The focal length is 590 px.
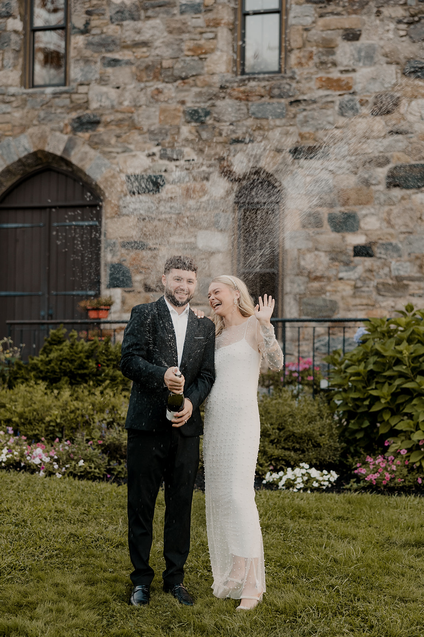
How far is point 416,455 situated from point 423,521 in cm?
87

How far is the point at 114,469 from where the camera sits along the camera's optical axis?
5086 mm

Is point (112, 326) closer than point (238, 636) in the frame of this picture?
No

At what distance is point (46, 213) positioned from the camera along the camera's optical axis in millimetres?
8695

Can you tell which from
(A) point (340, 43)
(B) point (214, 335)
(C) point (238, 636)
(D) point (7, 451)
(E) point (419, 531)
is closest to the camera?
(C) point (238, 636)

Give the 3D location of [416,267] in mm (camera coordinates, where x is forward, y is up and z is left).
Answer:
(7512, 646, -2607)

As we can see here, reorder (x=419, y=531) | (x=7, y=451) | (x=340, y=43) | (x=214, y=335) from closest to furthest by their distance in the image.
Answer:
1. (x=214, y=335)
2. (x=419, y=531)
3. (x=7, y=451)
4. (x=340, y=43)

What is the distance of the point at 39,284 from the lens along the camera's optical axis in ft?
28.4

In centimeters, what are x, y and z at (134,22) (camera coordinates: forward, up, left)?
(810, 407, 106)

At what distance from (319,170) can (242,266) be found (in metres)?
1.63

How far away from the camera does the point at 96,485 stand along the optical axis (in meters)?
4.62

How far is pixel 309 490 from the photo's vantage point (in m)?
4.72

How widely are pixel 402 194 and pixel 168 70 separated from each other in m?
3.55

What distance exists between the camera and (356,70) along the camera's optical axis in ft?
25.0

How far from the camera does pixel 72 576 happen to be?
3201 millimetres

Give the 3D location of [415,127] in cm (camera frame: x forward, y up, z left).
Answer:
(754, 243, -261)

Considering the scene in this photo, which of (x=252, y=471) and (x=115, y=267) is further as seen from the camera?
(x=115, y=267)

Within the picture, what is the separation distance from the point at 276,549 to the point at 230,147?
222 inches

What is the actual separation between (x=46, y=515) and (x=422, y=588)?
2378 millimetres

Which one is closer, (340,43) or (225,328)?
(225,328)

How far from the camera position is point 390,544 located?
11.8 ft

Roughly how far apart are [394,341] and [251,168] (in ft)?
11.9

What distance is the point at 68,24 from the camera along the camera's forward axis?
847 centimetres
